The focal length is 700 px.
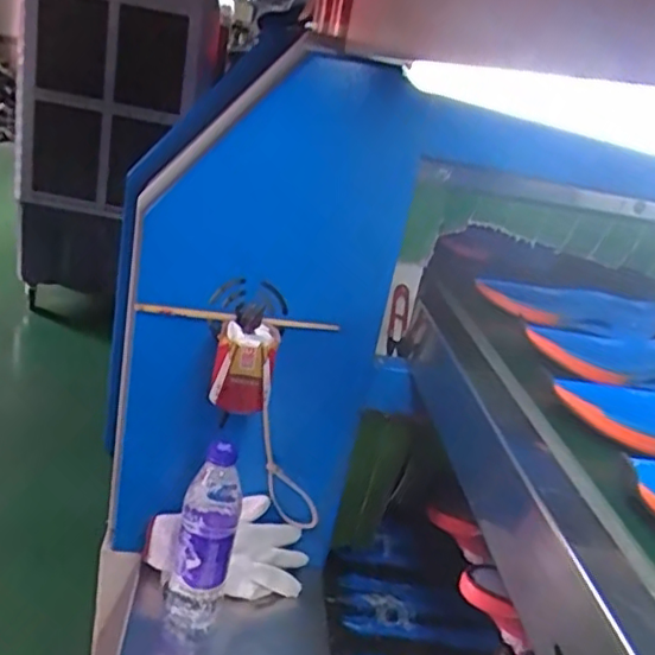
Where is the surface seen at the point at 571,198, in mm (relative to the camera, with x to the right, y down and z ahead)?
(278, -147, 798)

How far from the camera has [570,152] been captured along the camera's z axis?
70.7 cm

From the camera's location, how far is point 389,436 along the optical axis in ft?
2.991

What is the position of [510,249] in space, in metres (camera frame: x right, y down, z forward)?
(0.227, -0.096, 0.867)

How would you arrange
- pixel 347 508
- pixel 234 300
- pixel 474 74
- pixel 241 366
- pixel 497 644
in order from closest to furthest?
pixel 474 74
pixel 241 366
pixel 234 300
pixel 497 644
pixel 347 508

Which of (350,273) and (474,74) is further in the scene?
(350,273)

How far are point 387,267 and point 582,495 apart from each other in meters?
0.401

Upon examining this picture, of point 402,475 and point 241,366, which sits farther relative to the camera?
point 402,475

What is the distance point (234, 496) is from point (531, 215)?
1.535 feet

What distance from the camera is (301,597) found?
89.1cm

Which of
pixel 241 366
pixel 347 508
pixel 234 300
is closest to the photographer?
pixel 241 366

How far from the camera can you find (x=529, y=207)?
814 mm

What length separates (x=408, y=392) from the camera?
824 millimetres

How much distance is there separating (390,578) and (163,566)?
0.324 m

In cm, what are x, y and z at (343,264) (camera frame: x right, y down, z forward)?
(2.0, -7.8, 86.3)

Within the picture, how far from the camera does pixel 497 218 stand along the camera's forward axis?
2.709 feet

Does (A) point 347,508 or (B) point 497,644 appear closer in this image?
(B) point 497,644

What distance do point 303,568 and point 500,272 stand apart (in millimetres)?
473

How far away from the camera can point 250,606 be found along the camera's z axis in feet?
2.803

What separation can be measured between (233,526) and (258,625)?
15.8 centimetres

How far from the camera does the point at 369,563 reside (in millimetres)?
1007

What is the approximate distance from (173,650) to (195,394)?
29.1 centimetres

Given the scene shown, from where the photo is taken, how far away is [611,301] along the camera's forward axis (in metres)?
0.877
